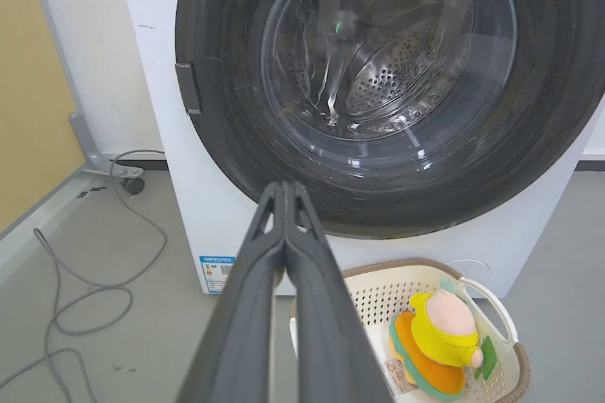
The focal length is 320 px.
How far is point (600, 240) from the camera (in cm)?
76.3
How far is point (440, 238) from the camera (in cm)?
53.3
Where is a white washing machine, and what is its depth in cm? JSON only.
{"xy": [385, 74], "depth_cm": 45.1}
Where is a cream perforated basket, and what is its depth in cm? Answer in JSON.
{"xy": [382, 283], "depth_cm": 56.0}
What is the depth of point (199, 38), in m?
0.355
